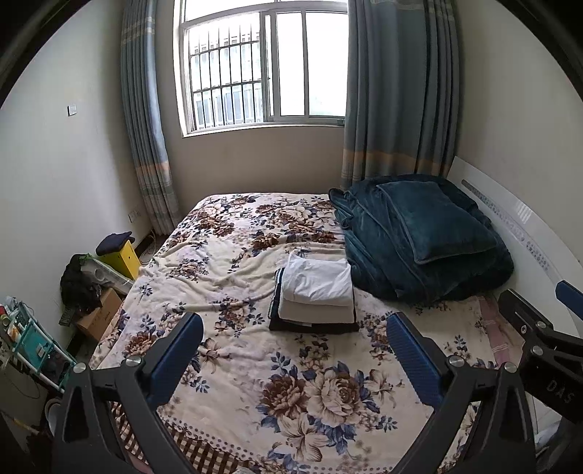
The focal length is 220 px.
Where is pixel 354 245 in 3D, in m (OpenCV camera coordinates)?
(0.257, -0.008, 0.935)

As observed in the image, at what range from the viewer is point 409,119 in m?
1.167

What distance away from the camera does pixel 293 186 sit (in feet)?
5.306

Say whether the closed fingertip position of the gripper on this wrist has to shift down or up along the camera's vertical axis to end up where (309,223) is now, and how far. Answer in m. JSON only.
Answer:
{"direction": "up", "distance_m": 0.152}

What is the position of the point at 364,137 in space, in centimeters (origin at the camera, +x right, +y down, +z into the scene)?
(45.4, -70.3, 127.5)

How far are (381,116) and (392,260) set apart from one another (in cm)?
101.6

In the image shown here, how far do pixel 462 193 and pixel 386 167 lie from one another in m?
0.564

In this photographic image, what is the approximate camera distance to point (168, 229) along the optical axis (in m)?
1.753

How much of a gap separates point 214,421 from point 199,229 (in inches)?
37.01

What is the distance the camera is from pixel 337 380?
551 mm

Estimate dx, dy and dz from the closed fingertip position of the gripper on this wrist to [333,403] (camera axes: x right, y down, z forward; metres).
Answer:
(0.105, 0.387, 0.361)

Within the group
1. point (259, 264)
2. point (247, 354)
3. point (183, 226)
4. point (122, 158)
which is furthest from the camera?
point (122, 158)

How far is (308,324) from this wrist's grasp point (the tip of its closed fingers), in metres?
0.568

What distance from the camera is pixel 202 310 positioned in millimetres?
704

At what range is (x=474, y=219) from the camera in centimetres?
65.4

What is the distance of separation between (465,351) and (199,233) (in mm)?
1298

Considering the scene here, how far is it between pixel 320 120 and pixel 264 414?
170.5 cm

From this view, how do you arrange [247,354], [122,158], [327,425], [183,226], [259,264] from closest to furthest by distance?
[327,425] → [247,354] → [259,264] → [183,226] → [122,158]

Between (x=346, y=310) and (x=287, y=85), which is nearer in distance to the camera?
(x=346, y=310)

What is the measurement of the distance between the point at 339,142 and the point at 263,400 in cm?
148.8

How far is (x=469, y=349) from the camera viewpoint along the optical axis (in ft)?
1.854

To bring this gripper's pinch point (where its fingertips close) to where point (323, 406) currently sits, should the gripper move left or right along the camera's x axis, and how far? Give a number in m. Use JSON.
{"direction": "right", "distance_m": 0.077}

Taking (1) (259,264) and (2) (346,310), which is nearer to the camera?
(2) (346,310)

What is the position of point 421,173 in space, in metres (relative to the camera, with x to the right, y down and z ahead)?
(0.873, -0.503, 1.308)

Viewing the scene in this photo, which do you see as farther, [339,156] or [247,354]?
[339,156]

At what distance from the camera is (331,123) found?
4.717 ft

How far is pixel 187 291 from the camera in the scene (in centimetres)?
76.7
